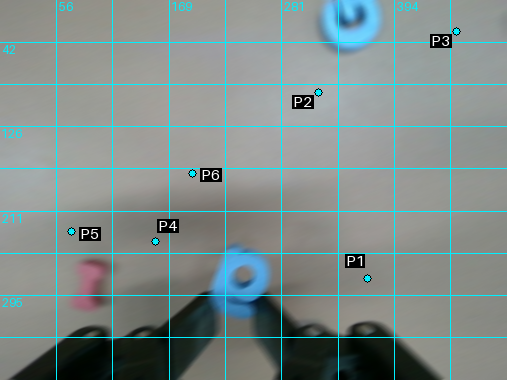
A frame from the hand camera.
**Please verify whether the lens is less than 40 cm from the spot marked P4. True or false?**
True

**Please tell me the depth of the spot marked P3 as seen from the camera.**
The camera is 16.7 cm from the spot marked P3.

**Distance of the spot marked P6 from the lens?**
Roughly 18.1 cm from the viewpoint.

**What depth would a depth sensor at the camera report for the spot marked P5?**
About 18.4 cm.

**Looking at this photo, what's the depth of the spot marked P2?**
Looks like 17.2 cm.

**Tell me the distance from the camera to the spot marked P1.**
Maybe 18.9 cm.

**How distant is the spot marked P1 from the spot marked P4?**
About 13.3 cm, straight-line.

